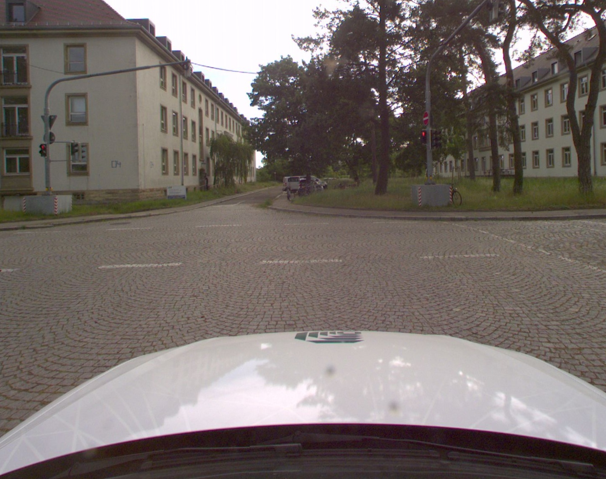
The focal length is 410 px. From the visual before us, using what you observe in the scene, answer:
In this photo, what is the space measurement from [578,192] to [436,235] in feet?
35.9

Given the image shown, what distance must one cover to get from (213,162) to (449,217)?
41.1 metres

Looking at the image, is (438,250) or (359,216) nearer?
(438,250)

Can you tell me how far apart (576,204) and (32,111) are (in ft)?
107

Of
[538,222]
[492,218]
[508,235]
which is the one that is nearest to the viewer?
[508,235]

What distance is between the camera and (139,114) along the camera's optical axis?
2826 centimetres

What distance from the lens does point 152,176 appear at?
3097 cm

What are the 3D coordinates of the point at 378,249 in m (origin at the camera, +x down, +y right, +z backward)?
(0.19, 1.59, -8.49)

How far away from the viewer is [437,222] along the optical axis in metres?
13.2

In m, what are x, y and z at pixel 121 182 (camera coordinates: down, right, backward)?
(-4.01, -12.59, -28.54)

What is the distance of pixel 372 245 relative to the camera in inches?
353

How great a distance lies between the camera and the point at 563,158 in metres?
42.5

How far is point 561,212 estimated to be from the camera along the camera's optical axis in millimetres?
14467

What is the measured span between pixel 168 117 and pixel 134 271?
30.1 m

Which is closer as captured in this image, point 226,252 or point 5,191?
point 226,252

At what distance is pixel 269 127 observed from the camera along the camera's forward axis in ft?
121

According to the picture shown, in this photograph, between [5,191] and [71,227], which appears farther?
[5,191]

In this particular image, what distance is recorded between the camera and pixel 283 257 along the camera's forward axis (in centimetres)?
800

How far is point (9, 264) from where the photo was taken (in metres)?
8.39

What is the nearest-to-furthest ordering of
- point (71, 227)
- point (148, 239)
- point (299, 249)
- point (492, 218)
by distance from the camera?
1. point (299, 249)
2. point (148, 239)
3. point (492, 218)
4. point (71, 227)

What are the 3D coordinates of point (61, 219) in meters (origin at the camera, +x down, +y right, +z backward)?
(-0.97, -10.88, -18.93)

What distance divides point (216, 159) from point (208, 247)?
44731mm

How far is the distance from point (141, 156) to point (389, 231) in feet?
75.9
